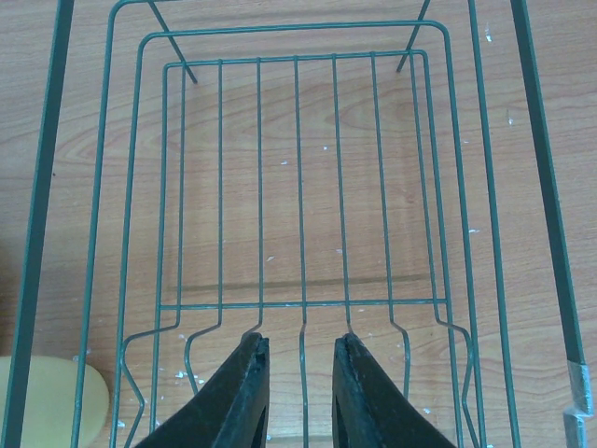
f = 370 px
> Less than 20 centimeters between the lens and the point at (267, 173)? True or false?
False
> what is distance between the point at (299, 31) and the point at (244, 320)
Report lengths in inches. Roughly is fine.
Close to 10 inches.
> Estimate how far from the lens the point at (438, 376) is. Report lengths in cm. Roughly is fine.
The point at (438, 376) sits about 26 centimeters away.
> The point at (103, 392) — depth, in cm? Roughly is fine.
Somewhere near 27 centimeters.
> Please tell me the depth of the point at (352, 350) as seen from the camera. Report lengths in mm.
79 millimeters or so.
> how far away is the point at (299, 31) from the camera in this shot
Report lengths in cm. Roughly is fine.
Maybe 32 centimeters.
